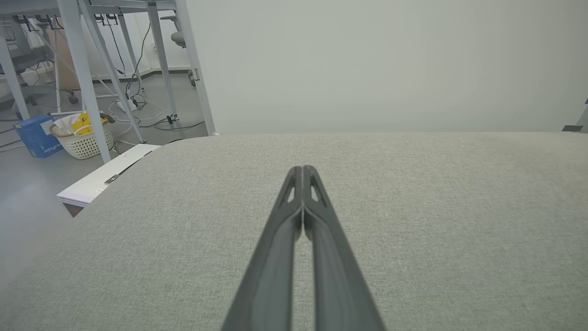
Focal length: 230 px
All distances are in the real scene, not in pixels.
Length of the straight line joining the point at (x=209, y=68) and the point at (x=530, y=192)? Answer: 76.4 cm
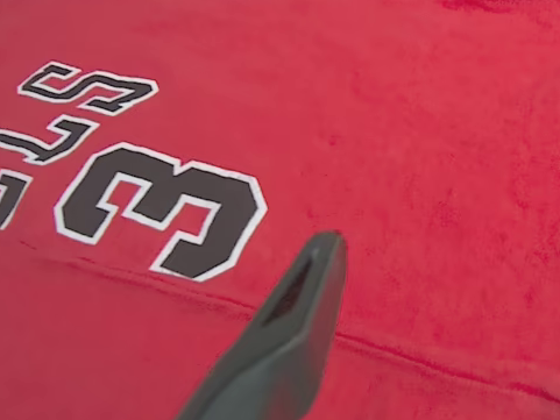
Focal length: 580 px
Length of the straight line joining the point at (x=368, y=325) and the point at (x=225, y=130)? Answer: 10.7 cm
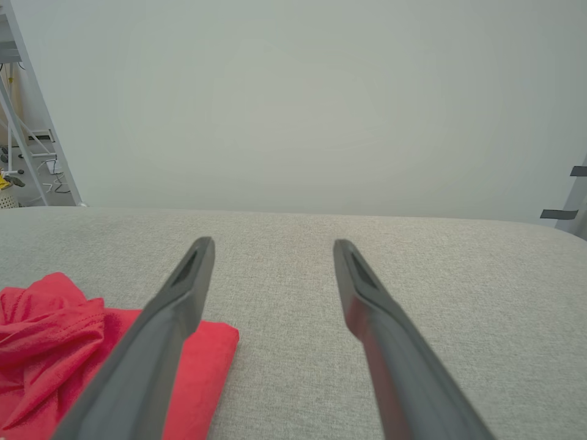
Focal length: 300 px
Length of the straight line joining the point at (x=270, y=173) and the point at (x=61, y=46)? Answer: 56.4 cm
